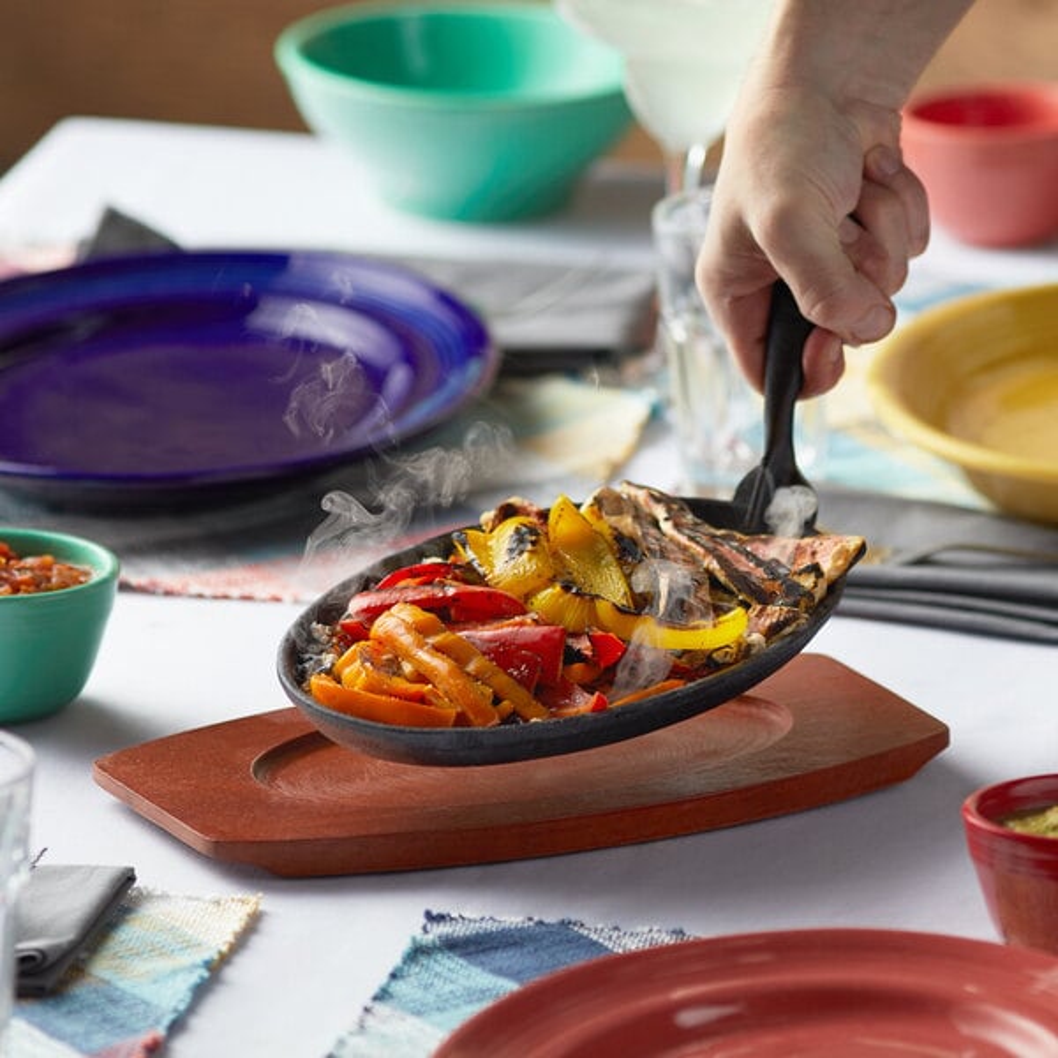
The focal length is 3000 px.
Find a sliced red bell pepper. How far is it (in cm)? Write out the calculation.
Location: (436, 602)
Edge pixels: (348, 603), (521, 602)
Span in pixels = sqrt((521 - 348)^2 + (603 - 602)^2) = 173 px
Actual span ≈ 6.1 cm
Depth = focal length * actual span / span in pixels = 3000 * 6.1 / 173 = 105.8 cm
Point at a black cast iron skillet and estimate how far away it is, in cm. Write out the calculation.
Location: (528, 732)
Edge pixels: (290, 695), (803, 648)
Span in pixels = sqrt((803 - 290)^2 + (695 - 648)^2) = 515 px
Actual span ≈ 17.1 cm
Depth = focal length * actual span / span in pixels = 3000 * 17.1 / 515 = 99.6 cm
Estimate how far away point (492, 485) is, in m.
1.353
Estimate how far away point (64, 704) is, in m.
1.131
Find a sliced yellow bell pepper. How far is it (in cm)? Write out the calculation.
Location: (670, 632)
Edge pixels: (595, 623), (743, 633)
Span in pixels = sqrt((743 - 595)^2 + (633 - 623)^2) = 148 px
Actual span ≈ 5.2 cm
Depth = focal length * actual span / span in pixels = 3000 * 5.2 / 148 = 105.4 cm
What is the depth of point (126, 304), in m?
1.533
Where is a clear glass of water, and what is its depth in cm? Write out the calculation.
Location: (713, 369)
Edge pixels: (660, 203), (737, 482)
Span in pixels = sqrt((737 - 660)^2 + (482 - 203)^2) = 289 px
Actual span ≈ 13.1 cm
Depth = focal length * actual span / span in pixels = 3000 * 13.1 / 289 = 136.0 cm
